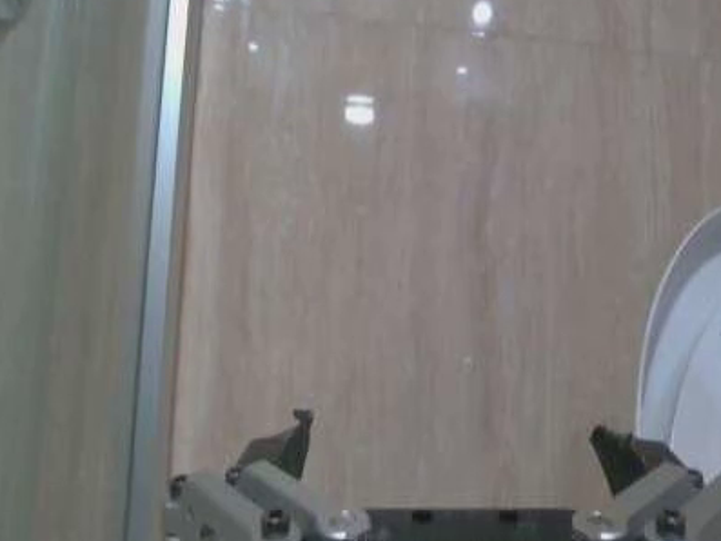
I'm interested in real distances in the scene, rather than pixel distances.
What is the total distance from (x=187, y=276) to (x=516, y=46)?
1.512ft

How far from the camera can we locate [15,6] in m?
0.69

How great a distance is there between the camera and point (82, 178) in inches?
26.68

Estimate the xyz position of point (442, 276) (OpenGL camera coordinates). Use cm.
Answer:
(9.9, -0.6, -71.1)

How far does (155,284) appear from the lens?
2.154 feet

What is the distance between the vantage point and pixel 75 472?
0.62m

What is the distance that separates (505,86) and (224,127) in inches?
13.93

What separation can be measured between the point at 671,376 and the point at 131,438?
0.52m

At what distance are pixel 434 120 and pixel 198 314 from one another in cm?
33.2

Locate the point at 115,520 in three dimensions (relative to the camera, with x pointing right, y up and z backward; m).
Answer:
(-0.243, -0.187, -0.622)

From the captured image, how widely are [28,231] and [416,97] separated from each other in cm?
44.5

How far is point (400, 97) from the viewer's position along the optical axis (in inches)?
29.18

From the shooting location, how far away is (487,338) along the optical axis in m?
0.70

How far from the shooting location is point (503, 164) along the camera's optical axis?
730 mm

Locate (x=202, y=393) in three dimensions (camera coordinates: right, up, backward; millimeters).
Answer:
(-175, -103, -685)

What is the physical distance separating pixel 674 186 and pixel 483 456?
1.200ft

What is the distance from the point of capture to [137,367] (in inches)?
25.48

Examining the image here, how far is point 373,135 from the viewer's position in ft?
2.41
